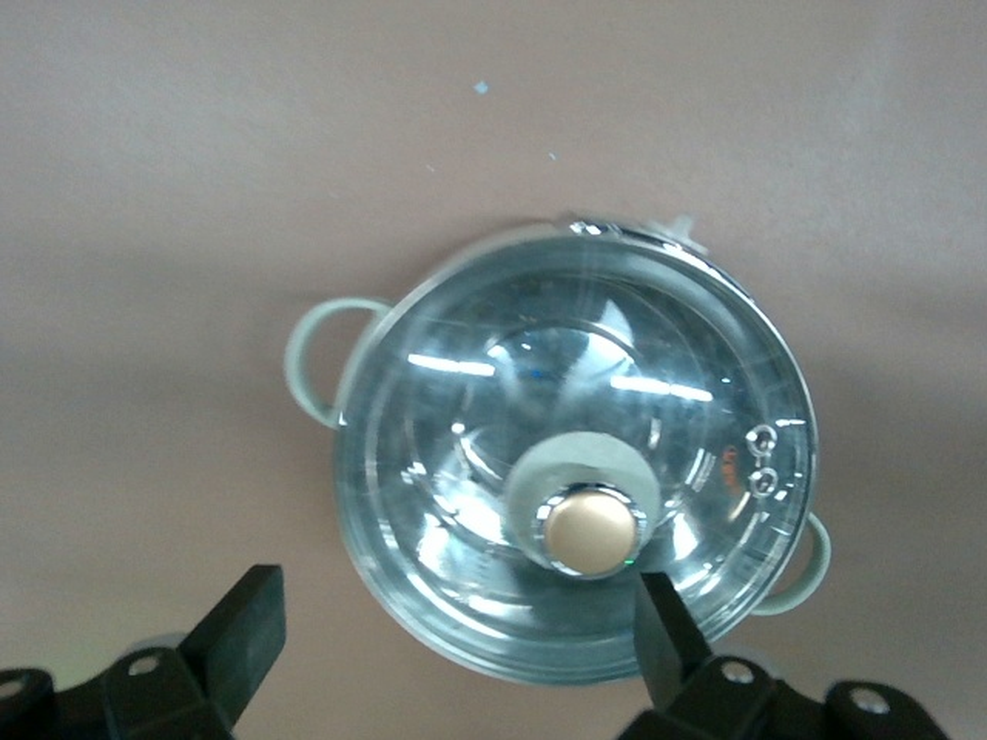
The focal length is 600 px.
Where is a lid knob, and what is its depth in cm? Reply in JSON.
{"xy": [594, 528], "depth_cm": 24.5}
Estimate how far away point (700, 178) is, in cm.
38.9
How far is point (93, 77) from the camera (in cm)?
38.3
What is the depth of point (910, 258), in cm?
39.7
